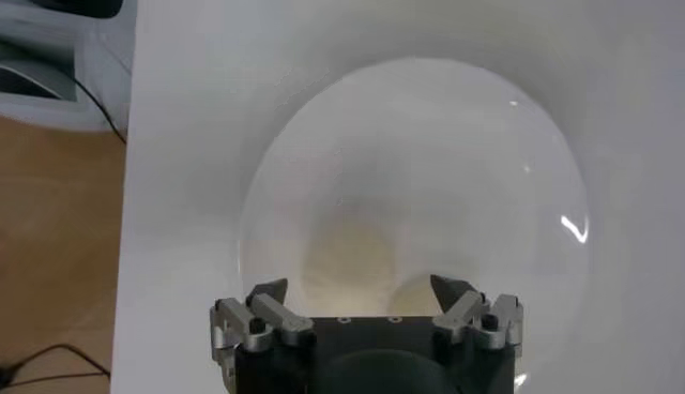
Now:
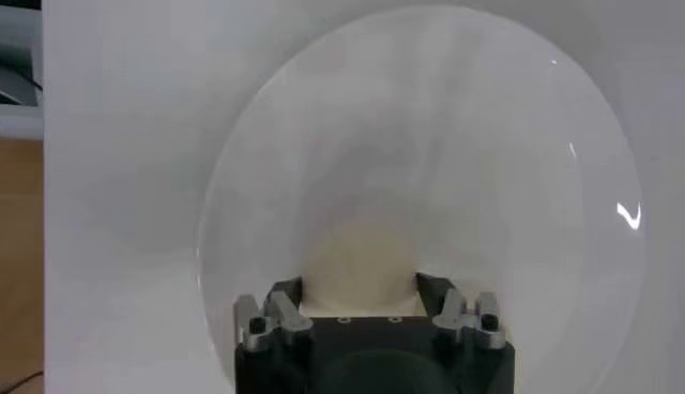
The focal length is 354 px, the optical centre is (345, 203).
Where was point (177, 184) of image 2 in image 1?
[222, 182]
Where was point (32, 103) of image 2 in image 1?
[71, 98]
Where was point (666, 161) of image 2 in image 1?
[611, 185]
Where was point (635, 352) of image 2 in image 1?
[579, 340]
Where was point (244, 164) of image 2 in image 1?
[276, 170]
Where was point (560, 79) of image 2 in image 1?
[523, 117]
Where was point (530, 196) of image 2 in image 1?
[497, 207]
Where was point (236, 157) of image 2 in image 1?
[270, 165]
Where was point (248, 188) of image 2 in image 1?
[278, 189]
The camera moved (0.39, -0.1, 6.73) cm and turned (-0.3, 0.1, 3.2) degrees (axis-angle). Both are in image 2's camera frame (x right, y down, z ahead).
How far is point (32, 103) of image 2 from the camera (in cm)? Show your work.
In image 1: (71, 98)
Lens distortion: small
With the camera's turn undone = (71, 98) rotated by (0.3, -0.1, -3.2) degrees = (64, 111)
Shift in x = 64 − 32 = 32 px
Pixels from centre = 64 − 345 = -281 px
Depth = (focal length × move right − pixels from centre × move ahead) / shift = (354 × 0.39 − (-281) × 6.73) / 32 = (138.06 − (-1891.13)) / 32 = 2029.19 / 32 = 63.4 cm
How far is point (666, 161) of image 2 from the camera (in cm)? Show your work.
In image 1: (611, 185)
Lens distortion: small
With the camera's turn undone = (611, 185) rotated by (0.3, -0.1, -3.2) degrees = (609, 168)
Shift in x = 609 − 666 = -57 px
Pixels from centre = 609 − 345 = 264 px
Depth = (focal length × move right − pixels from centre × move ahead) / shift = (354 × 0.39 − 264 × 6.73) / (-57) = (138.06 − 1776.72) / (-57) = -1638.66 / (-57) = 28.7 cm
